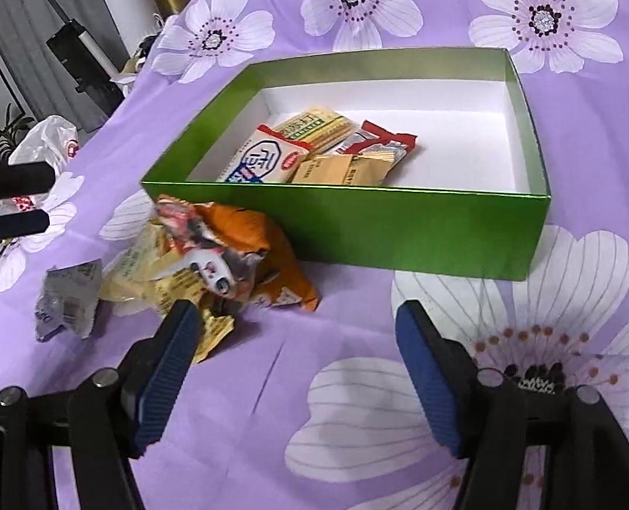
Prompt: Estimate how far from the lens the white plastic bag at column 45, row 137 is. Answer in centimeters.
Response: around 64.0 centimeters

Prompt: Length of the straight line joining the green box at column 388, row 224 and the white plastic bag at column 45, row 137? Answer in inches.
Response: around 33.3 inches

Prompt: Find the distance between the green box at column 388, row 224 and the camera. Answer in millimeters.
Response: around 192 millimeters

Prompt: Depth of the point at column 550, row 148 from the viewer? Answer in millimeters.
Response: around 254 millimeters

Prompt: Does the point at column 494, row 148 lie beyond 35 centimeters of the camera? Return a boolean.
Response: false

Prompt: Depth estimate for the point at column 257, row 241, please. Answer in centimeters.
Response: around 16.7 centimeters

